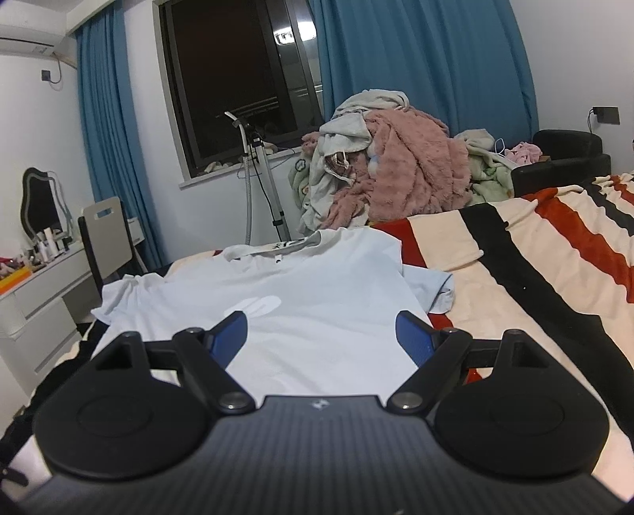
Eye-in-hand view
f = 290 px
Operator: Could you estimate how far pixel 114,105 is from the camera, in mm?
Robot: ~1452 mm.
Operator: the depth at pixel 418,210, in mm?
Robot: ~1063 mm.
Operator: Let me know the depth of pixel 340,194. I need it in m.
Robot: ~1.242 m.
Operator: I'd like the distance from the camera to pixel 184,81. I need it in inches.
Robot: ~63.2 in.
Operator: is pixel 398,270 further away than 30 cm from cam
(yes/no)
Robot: Yes.
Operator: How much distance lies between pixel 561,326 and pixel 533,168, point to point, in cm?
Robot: ~98.4 cm.
